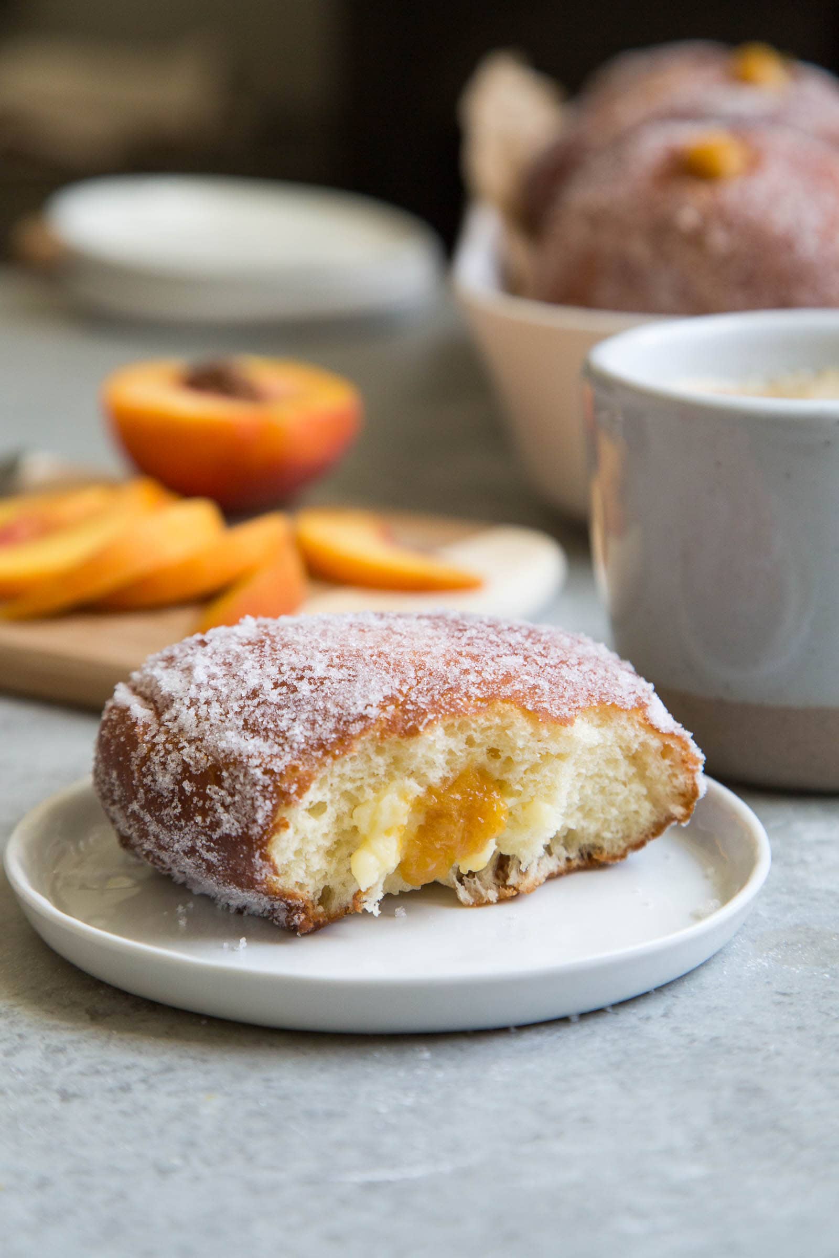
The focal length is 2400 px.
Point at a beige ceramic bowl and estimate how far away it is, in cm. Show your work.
Location: (534, 361)
Opposite edges: (478, 205), (587, 514)
Size in the image = sqrt((587 - 478)^2 + (514 - 205)^2) = 328 px
Real size ≈ 8.0 cm
Distance from the camera = focal length * real size / size in the image = 2400 * 8.0 / 328 = 58.5 cm
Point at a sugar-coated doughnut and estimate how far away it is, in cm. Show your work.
Location: (386, 759)
Opposite edges: (95, 769), (698, 754)
Size in the image = sqrt((698 - 95)^2 + (769 - 754)^2) = 603 px
Real size ≈ 10.3 cm
Distance from the camera = focal length * real size / size in the image = 2400 * 10.3 / 603 = 41.0 cm
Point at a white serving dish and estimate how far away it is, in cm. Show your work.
Location: (237, 250)
Opposite edges: (48, 228), (440, 262)
Size in the image = sqrt((440 - 48)^2 + (262 - 228)^2) = 393 px
Real size ≈ 13.5 cm
Distance from the camera = focal length * real size / size in the image = 2400 * 13.5 / 393 = 82.4 cm
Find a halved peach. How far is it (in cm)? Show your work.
Location: (232, 424)
Opposite edges: (111, 419), (355, 432)
Size in the image = sqrt((355 - 111)^2 + (432 - 419)^2) = 244 px
Real size ≈ 6.1 cm
Distance from the camera = focal length * real size / size in the image = 2400 * 6.1 / 244 = 60.0 cm
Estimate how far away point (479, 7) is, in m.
1.112
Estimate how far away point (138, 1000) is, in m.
0.398
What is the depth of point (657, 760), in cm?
42.1
